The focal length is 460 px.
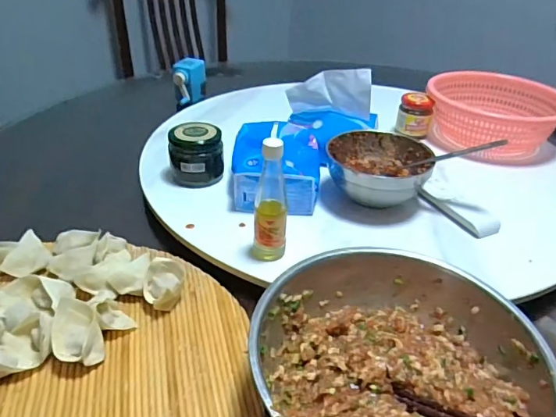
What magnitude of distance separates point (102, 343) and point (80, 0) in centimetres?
144.9

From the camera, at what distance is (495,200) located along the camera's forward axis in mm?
624

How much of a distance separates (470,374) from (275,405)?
18.0 centimetres

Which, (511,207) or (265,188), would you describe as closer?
(265,188)

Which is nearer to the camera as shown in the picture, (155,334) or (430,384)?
(430,384)

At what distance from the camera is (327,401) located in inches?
14.62

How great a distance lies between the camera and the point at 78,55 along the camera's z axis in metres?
1.551

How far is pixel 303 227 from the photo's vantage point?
56.3 centimetres

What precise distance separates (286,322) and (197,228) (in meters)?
0.191

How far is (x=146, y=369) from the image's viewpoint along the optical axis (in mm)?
394

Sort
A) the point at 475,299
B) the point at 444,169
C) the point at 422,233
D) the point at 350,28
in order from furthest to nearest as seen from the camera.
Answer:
1. the point at 350,28
2. the point at 444,169
3. the point at 422,233
4. the point at 475,299

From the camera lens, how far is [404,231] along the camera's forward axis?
0.571 metres

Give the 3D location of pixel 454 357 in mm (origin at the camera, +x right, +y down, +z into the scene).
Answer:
(152, 128, 392)

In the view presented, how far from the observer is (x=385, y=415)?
350 mm

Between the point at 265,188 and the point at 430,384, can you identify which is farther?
the point at 265,188

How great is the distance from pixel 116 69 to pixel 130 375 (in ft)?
4.851

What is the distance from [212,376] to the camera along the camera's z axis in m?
0.392

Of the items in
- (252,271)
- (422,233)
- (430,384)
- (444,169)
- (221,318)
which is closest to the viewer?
(430,384)

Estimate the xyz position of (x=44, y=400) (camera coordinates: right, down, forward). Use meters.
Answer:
(-0.188, 0.155, 0.369)

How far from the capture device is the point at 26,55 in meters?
1.440

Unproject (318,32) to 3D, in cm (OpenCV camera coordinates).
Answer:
(15.7, -68.8, 178.7)

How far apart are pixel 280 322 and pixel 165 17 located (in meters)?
1.542

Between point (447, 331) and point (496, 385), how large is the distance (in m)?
0.067
